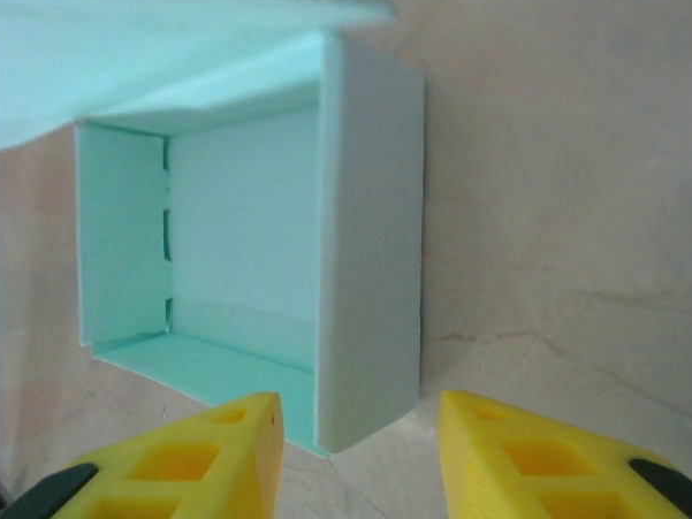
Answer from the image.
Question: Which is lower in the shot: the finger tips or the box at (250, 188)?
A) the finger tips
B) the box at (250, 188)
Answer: A

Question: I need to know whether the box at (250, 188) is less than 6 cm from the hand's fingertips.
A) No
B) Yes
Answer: A

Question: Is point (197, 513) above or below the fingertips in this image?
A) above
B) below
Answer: B

